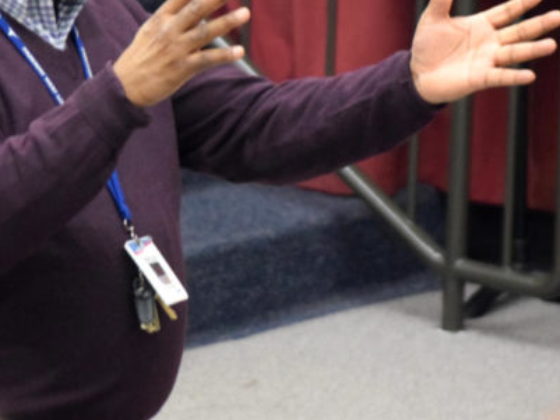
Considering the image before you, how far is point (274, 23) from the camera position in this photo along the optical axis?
9.49 meters

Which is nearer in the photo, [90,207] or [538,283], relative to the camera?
[90,207]

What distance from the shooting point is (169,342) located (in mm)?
4353

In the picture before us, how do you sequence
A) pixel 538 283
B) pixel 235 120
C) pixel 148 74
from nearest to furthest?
pixel 148 74
pixel 235 120
pixel 538 283

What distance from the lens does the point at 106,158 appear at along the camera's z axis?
385cm

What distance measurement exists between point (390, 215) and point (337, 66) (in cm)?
65

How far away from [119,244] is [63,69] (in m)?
0.25

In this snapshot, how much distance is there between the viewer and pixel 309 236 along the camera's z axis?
28.5 feet

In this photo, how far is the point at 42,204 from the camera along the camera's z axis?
3.84 metres

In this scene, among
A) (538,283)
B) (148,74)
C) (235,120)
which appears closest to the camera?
(148,74)

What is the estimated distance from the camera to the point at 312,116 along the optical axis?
4559mm

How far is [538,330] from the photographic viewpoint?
27.8 ft

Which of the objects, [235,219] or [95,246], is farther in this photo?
[235,219]

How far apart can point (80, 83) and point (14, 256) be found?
55cm

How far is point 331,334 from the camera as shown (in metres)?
8.36

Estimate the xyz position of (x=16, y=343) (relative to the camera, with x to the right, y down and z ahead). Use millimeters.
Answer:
(-278, 141, 4124)

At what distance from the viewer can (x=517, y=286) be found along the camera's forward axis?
8218 mm

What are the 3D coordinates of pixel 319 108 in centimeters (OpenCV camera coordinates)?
(5, -12, 456)

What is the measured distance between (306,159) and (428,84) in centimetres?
22

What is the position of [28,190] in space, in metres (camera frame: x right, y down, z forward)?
(-0.25, -0.02, 3.82)

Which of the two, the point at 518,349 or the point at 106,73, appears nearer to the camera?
the point at 106,73

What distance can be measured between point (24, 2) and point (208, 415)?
3.15 m

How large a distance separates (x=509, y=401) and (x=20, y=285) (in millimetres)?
3617
